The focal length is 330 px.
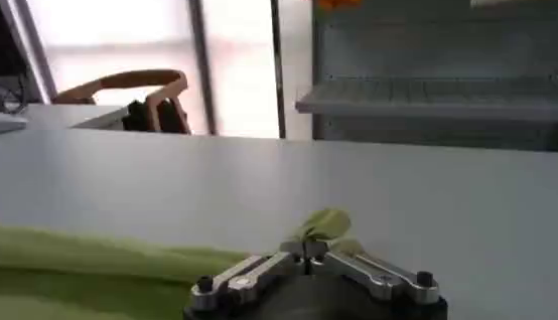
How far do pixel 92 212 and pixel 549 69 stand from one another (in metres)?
1.457

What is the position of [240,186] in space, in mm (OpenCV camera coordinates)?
(-49, 35, 430)

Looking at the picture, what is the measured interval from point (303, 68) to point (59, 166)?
1.156 meters

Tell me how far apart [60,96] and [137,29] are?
57.2 centimetres

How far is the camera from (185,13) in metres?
1.817

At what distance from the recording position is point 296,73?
60.62 inches

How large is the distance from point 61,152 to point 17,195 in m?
0.169

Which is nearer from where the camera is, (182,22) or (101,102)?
(182,22)

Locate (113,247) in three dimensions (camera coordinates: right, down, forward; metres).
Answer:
(-0.137, 0.072, 0.279)

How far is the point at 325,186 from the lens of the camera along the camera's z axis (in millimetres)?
412

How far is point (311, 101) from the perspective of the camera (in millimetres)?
1117

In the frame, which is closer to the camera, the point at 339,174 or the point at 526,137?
the point at 339,174

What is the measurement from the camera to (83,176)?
49.7 centimetres

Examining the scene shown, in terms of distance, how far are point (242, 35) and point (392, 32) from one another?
78.1 cm

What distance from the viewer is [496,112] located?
92.2 centimetres

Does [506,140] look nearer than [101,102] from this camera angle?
Yes

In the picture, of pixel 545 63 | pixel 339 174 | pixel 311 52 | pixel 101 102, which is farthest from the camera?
pixel 101 102

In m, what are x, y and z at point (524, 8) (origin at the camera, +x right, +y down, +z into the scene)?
(0.841, -0.519, 1.116)

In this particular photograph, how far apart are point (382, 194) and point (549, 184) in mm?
200

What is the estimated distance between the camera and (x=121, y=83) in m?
1.945

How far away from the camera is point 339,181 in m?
0.421

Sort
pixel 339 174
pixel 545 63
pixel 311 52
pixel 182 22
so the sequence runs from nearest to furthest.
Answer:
1. pixel 339 174
2. pixel 545 63
3. pixel 311 52
4. pixel 182 22

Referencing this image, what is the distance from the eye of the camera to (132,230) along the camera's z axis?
35.3 cm
